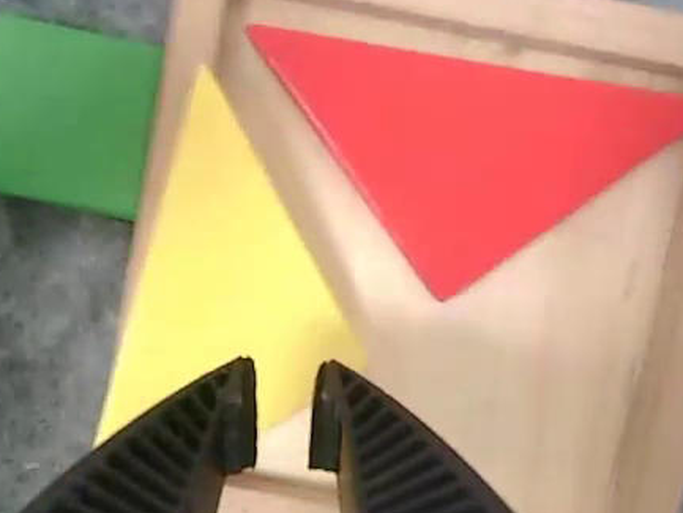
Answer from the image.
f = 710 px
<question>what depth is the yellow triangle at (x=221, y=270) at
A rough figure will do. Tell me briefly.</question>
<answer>Along the camera's viewing axis, the yellow triangle at (x=221, y=270) is 141 mm out.</answer>
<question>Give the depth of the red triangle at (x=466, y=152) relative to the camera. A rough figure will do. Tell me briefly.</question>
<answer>From the lens, the red triangle at (x=466, y=152) is about 145 mm away.</answer>
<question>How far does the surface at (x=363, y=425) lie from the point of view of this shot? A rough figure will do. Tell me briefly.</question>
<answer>From where the picture was taken, the surface at (x=363, y=425) is about 107 mm away.</answer>
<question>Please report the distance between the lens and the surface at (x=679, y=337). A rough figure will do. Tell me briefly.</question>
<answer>The surface at (x=679, y=337) appears at a camera distance of 151 mm.</answer>
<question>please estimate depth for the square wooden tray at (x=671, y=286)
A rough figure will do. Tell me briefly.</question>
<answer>The square wooden tray at (x=671, y=286) has a depth from the camera of 154 mm.</answer>
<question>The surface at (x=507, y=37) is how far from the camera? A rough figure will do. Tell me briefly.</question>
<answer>From the lens, the surface at (x=507, y=37) is about 148 mm away.</answer>
